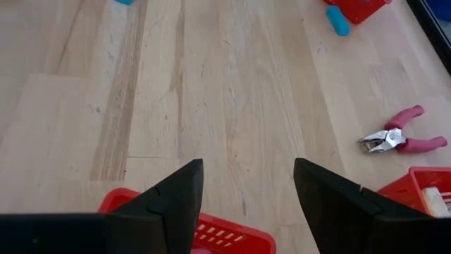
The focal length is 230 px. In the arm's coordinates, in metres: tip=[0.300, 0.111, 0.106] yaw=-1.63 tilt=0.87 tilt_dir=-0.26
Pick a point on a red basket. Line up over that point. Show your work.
Red basket: pixel (223, 236)
Spot straight below the gripper: (209, 205)
Offset right in the image ~ 0.005 m
Offset up in the image ~ -0.028 m
Image right, in the arm's axes = (cos(yaw), sin(yaw)) = (cos(-1.63), sin(-1.63)) = (-0.059, -0.998)
Image up, in the arm's axes = (-sin(yaw), cos(yaw)) = (0.998, -0.059)
Move = offset right * image right + offset up * image up = 0.005 * (-0.059, -0.998) + (-0.028) * (0.998, -0.059) = (-0.028, -0.003) m
Goal = tip + move = (0.300, 0.111) + (-0.028, -0.003) = (0.272, 0.108) m
Distance to move = sqrt((-0.028)**2 + (-0.003)**2) = 0.028 m
Lined up already (within 0.02 m)? 0.028 >= 0.02, so no
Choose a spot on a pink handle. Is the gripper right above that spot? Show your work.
Pink handle: pixel (399, 120)
Spot straight below the gripper: (209, 205)
Offset right in the image ~ 0.249 m
Offset up in the image ~ 0.116 m
Image right, in the arm's axes = (cos(yaw), sin(yaw)) = (cos(-1.63), sin(-1.63)) = (-0.059, -0.998)
Image up, in the arm's axes = (-sin(yaw), cos(yaw)) = (0.998, -0.059)
Move = offset right * image right + offset up * image up = 0.249 * (-0.059, -0.998) + 0.116 * (0.998, -0.059) = (0.101, -0.255) m
Goal = tip + move = (0.300, 0.111) + (0.101, -0.255) = (0.401, -0.144) m
Distance to move = sqrt(0.101**2 + (-0.255)**2) = 0.274 m
Lined up (within 0.02 m)? 0.274 >= 0.02, so no
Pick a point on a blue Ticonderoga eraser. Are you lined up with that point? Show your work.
Blue Ticonderoga eraser: pixel (337, 20)
Spot straight below the gripper: (209, 205)
Offset right in the image ~ 0.201 m
Offset up in the image ~ 0.300 m
Image right, in the arm's axes = (cos(yaw), sin(yaw)) = (cos(-1.63), sin(-1.63)) = (-0.059, -0.998)
Image up, in the arm's axes = (-sin(yaw), cos(yaw)) = (0.998, -0.059)
Move = offset right * image right + offset up * image up = 0.201 * (-0.059, -0.998) + 0.300 * (0.998, -0.059) = (0.288, -0.218) m
Goal = tip + move = (0.300, 0.111) + (0.288, -0.218) = (0.588, -0.107) m
Distance to move = sqrt(0.288**2 + (-0.218)**2) = 0.361 m
Lined up (within 0.02 m)? 0.361 >= 0.02, so no
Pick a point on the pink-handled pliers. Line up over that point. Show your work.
Pink-handled pliers: pixel (387, 140)
Spot straight below the gripper: (209, 205)
Offset right in the image ~ 0.218 m
Offset up in the image ~ 0.084 m
Image right, in the arm's axes = (cos(yaw), sin(yaw)) = (cos(-1.63), sin(-1.63)) = (-0.059, -0.998)
Image up, in the arm's axes = (-sin(yaw), cos(yaw)) = (0.998, -0.059)
Move = offset right * image right + offset up * image up = 0.218 * (-0.059, -0.998) + 0.084 * (0.998, -0.059) = (0.071, -0.223) m
Goal = tip + move = (0.300, 0.111) + (0.071, -0.223) = (0.371, -0.112) m
Distance to move = sqrt(0.071**2 + (-0.223)**2) = 0.234 m
Lined up already (within 0.02 m)? 0.234 >= 0.02, so no
